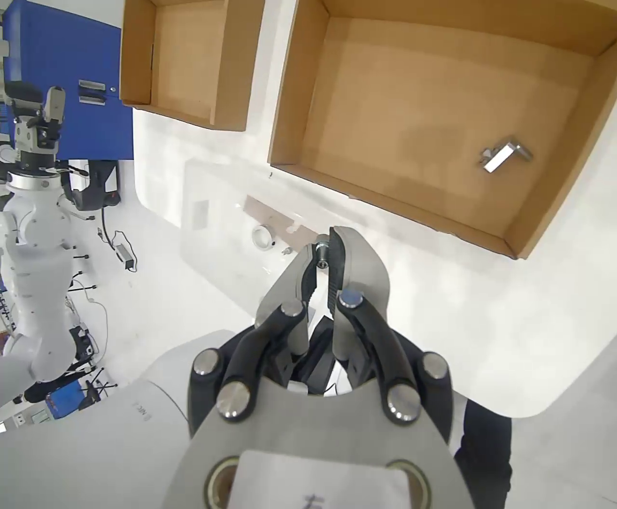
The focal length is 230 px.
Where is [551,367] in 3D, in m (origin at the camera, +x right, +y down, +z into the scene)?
(0.303, 0.162, 0.276)

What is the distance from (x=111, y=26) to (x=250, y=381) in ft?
5.618

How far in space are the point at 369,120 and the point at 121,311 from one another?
3.453 metres

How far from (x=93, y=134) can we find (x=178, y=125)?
92.9 cm

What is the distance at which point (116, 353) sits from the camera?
9.877 feet

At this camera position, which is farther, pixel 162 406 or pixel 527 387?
pixel 162 406

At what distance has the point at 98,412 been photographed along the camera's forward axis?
0.308 metres

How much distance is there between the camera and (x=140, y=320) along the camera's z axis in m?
2.390

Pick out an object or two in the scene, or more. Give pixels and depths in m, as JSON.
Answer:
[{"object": "small bolt", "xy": [321, 255], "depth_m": 0.126}, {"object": "bracket", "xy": [503, 154], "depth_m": 0.234}]

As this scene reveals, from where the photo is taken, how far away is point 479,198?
0.272 m

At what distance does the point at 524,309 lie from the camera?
278 millimetres

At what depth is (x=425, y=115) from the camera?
0.276 meters

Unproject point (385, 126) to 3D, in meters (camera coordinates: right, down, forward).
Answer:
(0.092, -0.150, 0.299)

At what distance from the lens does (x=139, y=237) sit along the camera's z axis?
6.607 feet

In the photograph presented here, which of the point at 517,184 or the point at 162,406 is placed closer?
the point at 517,184

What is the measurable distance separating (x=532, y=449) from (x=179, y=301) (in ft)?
8.028

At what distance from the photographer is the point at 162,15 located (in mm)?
442

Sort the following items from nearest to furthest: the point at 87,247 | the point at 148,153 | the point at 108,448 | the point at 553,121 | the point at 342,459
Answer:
the point at 342,459 → the point at 553,121 → the point at 108,448 → the point at 148,153 → the point at 87,247
